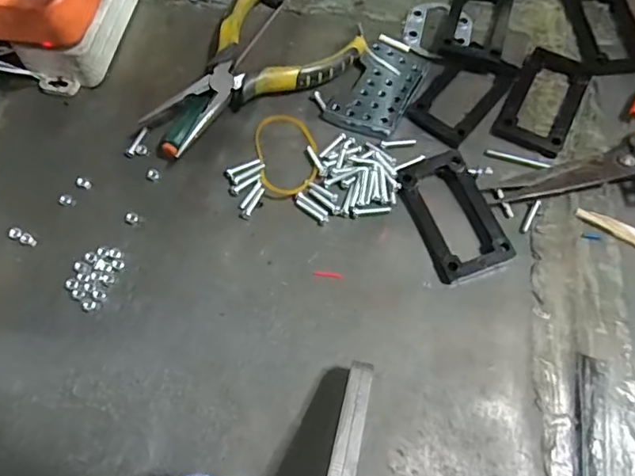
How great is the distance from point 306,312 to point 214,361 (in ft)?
0.186

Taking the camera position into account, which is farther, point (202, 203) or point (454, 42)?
point (454, 42)

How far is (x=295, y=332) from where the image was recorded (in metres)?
0.283

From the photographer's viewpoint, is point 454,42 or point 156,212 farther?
point 454,42

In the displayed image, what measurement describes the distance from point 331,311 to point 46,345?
6.23 inches

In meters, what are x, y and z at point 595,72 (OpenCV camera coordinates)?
(0.185, -0.111, 0.360)

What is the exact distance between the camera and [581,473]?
0.260 meters

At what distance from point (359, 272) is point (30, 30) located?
251 mm

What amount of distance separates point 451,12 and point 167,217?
24.8 cm

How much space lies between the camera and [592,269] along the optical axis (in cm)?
30.7

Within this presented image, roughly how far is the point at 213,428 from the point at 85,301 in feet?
0.334

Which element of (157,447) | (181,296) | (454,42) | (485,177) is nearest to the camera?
(157,447)

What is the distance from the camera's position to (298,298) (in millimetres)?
291

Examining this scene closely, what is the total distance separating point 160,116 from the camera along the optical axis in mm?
320

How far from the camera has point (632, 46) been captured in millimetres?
373

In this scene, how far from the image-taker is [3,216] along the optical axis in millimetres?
302

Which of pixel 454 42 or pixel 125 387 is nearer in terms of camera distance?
pixel 125 387

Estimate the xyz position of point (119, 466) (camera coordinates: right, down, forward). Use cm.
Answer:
(-9.9, 11.4, 24.7)

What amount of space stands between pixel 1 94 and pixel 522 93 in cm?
35.5

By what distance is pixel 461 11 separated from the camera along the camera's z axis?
1.242ft

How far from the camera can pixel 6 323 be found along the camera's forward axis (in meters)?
0.275

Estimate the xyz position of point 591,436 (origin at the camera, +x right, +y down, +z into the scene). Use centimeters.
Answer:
(13.6, 9.9, 26.7)

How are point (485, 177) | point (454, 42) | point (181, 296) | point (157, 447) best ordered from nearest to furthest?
point (157, 447) < point (181, 296) < point (485, 177) < point (454, 42)
